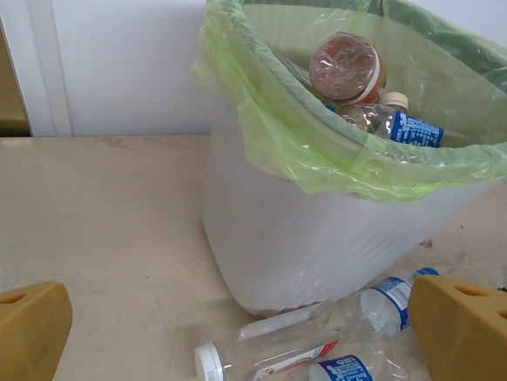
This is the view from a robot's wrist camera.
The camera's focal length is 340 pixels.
Horizontally in the camera view, the space between the blue-labelled bottle at pixel (407, 126) and the white cap at pixel (206, 360) lies on which side of the blue-labelled bottle at pixel (407, 126), right or left?

left

Suppose the picture were reflected as in a mirror. Where would the gripper sit relative to the blue-labelled bottle at pixel (407, 126), left or right?

right

With x increasing to the right across the image, is the x-coordinate of the brown bottle at pixel (348, 69) less than that of the white cap at pixel (206, 360)?

no

